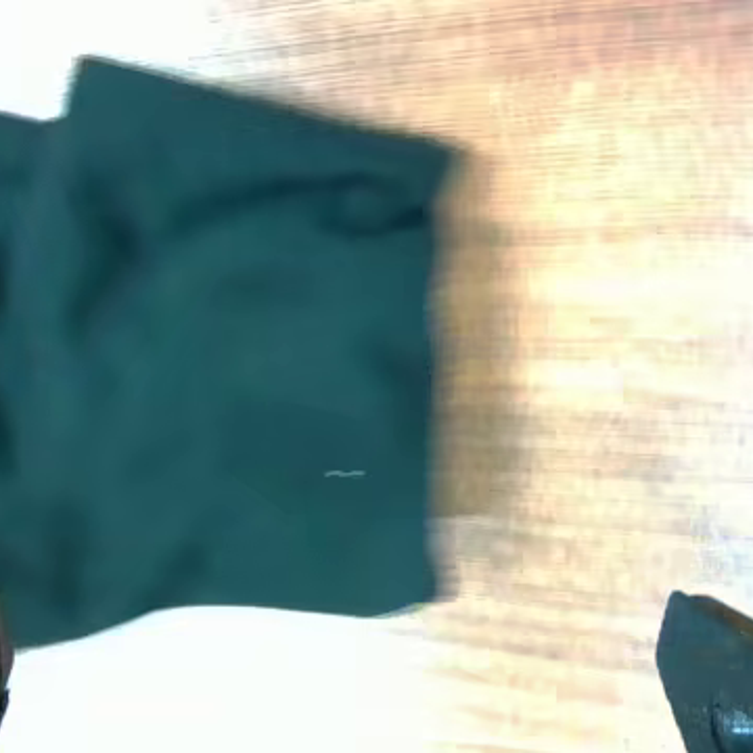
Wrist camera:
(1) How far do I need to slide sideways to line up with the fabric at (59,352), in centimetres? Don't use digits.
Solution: left: eleven centimetres
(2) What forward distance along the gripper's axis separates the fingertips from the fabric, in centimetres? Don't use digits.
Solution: fifteen centimetres
